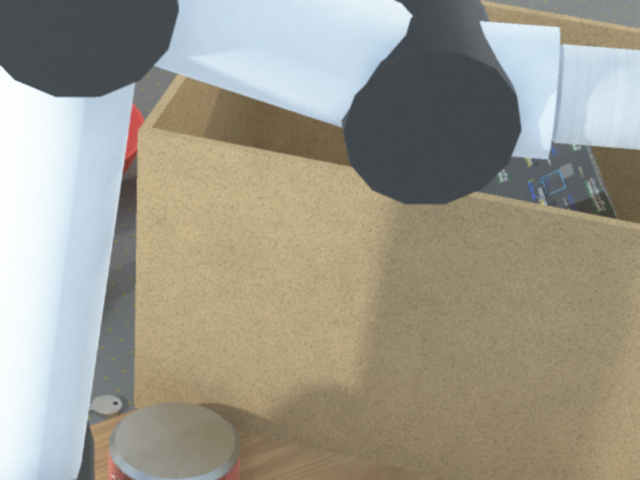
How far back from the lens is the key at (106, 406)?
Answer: That's 1.33 meters.
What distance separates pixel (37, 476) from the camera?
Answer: Its depth is about 1.03 meters.
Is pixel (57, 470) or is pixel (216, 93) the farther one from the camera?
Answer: Pixel (216, 93) is farther.
